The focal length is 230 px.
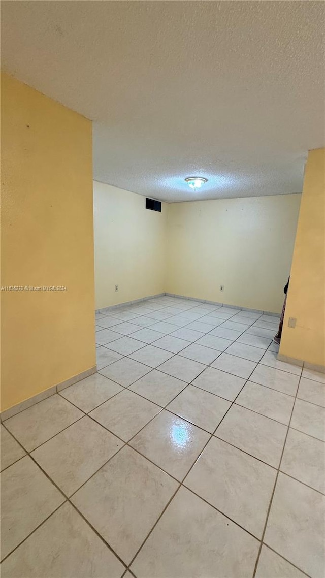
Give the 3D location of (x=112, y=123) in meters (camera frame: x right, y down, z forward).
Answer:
(-0.42, -1.38, 1.91)

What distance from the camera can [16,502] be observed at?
1163 mm

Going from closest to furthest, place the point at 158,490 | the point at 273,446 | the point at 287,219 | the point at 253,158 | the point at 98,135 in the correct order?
the point at 158,490
the point at 273,446
the point at 98,135
the point at 253,158
the point at 287,219

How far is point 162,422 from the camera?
1712 millimetres

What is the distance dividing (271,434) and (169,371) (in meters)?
1.04

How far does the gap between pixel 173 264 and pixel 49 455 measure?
15.0 ft

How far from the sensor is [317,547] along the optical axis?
1036 mm

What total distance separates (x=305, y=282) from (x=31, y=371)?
2705 mm

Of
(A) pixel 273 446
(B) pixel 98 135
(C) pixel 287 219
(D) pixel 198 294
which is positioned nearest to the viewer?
(A) pixel 273 446

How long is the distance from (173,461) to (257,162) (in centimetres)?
298

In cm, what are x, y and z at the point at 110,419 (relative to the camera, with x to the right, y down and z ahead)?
(-39, 98, 172)

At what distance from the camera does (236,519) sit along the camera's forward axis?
112cm

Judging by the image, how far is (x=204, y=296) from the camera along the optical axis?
5.24 metres

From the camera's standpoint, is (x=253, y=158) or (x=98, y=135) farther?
(x=253, y=158)

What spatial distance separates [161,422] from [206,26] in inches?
90.2

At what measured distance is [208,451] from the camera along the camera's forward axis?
1.49 meters

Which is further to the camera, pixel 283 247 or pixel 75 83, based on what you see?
pixel 283 247

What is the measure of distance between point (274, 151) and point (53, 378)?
3.01 metres

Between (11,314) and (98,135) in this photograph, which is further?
(98,135)

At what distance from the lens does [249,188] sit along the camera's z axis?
3.78 metres

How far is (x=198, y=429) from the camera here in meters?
1.66

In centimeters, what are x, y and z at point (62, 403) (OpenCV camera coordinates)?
(-82, 93, 187)

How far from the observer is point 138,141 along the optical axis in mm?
2205
